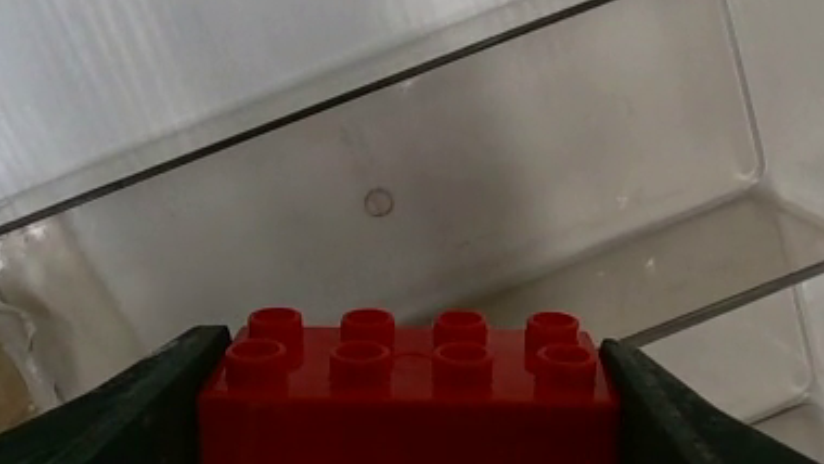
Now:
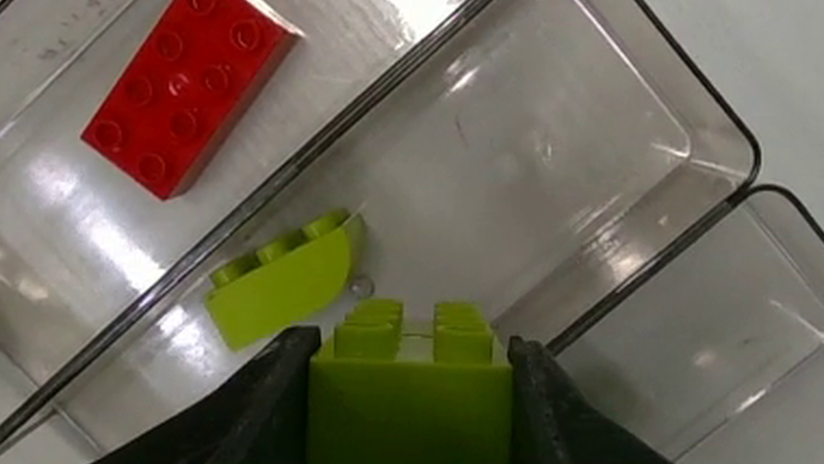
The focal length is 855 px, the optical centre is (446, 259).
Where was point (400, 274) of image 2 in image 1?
hidden
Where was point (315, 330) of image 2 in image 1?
on the gripper
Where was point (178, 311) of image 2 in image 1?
hidden
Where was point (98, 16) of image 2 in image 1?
[315, 81]
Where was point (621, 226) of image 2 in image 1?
hidden
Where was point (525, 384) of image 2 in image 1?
on the gripper
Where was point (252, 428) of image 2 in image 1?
on the gripper
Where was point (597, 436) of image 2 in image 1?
on the gripper
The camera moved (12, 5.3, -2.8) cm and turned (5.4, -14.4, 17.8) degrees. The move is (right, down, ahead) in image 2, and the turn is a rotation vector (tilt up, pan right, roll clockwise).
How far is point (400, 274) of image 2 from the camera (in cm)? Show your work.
Same point in image 1: hidden, so can't triangulate
Depth: about 27.9 cm
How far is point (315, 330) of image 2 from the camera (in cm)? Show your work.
Same point in image 1: it moves with the camera, so can't triangulate
Depth: about 14.8 cm
